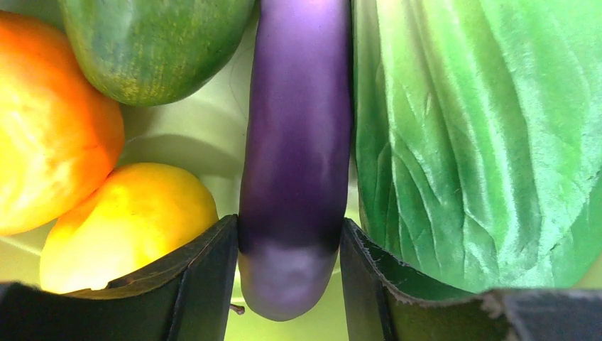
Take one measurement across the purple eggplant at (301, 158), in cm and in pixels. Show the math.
True size: about 4.2 cm
Edges: (246, 154), (349, 163)
Size in pixels = sqrt((349 - 246)^2 + (163 - 154)^2) = 103 px
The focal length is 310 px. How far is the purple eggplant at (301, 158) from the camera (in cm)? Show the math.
Distance from the camera = focal length * true size / size in pixels = 310 * 4.2 / 103 = 12.6 cm
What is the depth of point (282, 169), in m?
0.119
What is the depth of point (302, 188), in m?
0.121
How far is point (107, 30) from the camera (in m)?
0.078
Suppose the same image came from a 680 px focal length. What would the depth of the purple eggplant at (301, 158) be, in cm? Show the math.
Distance from the camera = focal length * true size / size in pixels = 680 * 4.2 / 103 = 27.7 cm
